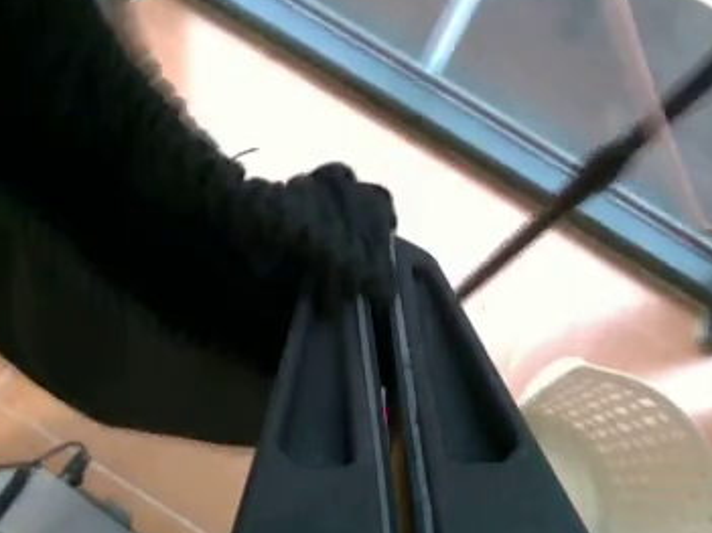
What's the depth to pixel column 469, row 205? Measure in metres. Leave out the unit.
1.33
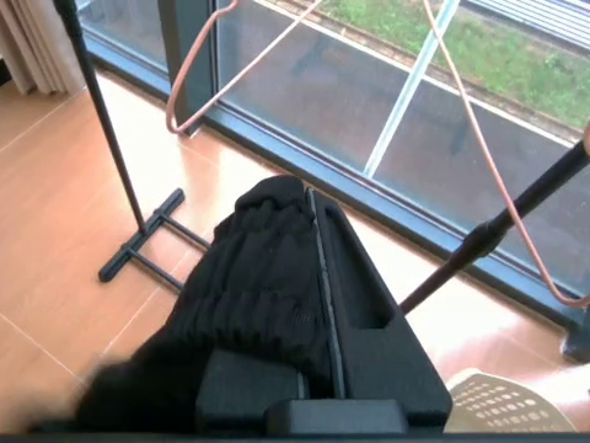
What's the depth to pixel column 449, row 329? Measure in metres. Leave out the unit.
1.19
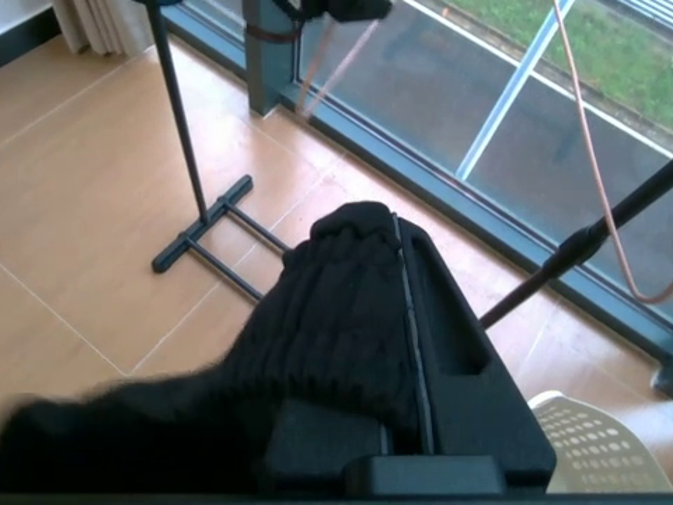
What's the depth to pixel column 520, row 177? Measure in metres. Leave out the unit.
1.16
